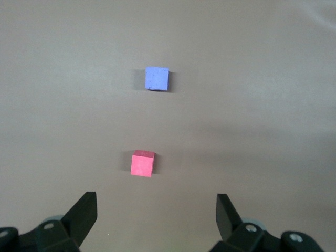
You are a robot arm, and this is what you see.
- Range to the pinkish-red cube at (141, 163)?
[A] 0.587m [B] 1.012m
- [A]
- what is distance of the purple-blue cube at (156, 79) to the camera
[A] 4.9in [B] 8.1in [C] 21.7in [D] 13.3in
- [C]
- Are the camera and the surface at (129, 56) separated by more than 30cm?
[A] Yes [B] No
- [A]
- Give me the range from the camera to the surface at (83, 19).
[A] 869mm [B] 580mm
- [B]
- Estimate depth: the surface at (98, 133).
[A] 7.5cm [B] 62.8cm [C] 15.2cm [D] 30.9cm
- [B]
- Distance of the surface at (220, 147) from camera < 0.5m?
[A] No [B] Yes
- [A]
